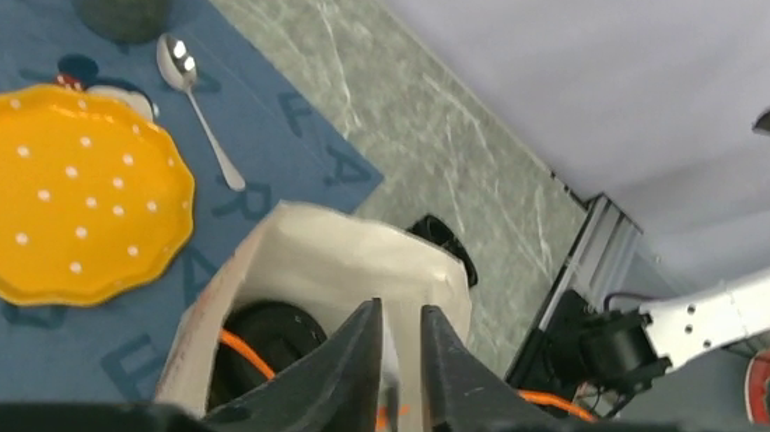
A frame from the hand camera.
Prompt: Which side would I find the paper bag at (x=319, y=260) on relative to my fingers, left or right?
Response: Left

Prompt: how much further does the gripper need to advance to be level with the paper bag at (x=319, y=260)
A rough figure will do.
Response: Around 0.12 metres

